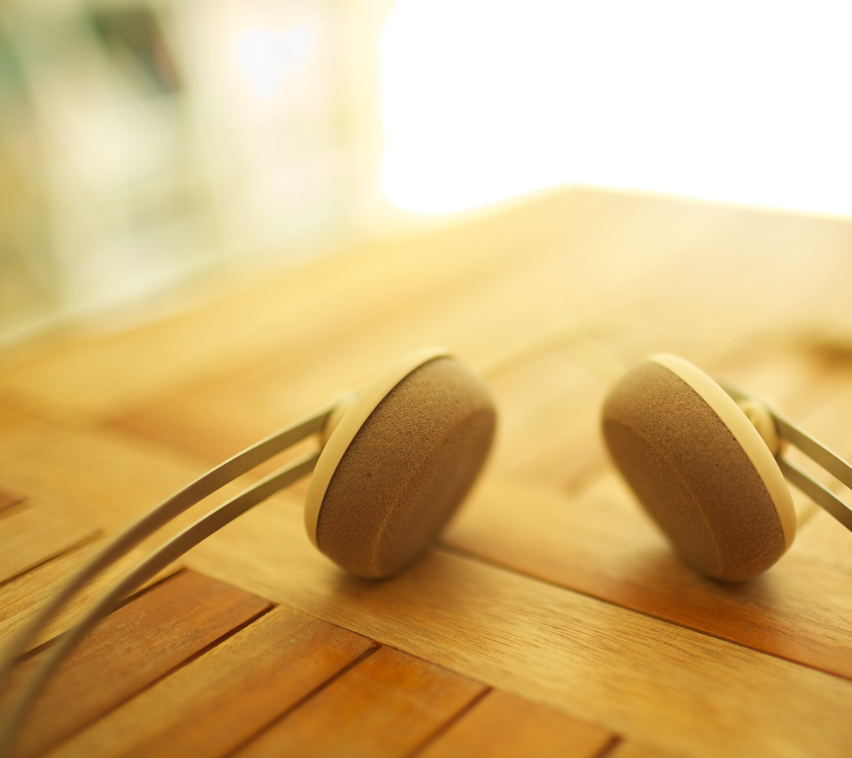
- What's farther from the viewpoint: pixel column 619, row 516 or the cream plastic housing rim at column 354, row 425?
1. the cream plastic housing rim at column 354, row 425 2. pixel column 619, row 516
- 2. pixel column 619, row 516
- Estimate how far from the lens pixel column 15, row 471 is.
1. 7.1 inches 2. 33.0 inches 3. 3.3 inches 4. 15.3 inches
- 4. 15.3 inches
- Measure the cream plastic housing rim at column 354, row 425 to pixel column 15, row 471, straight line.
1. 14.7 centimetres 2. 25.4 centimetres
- 1. 14.7 centimetres
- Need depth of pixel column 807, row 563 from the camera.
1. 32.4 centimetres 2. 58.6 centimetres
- 1. 32.4 centimetres
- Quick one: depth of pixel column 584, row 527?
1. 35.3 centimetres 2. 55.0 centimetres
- 1. 35.3 centimetres
